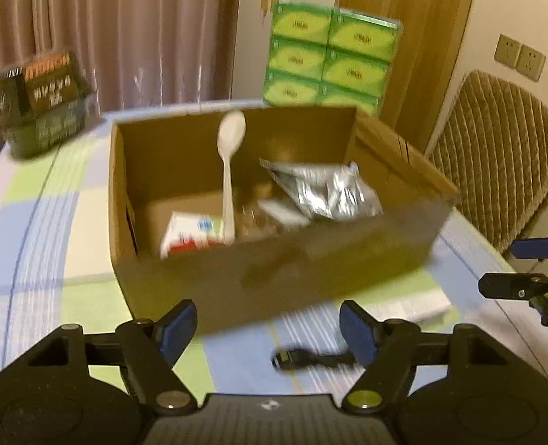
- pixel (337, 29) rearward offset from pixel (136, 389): 19.4 inches
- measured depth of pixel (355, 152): 18.4 inches
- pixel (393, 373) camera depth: 2.7 inches
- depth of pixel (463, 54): 32.5 inches
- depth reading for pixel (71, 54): 17.5 inches
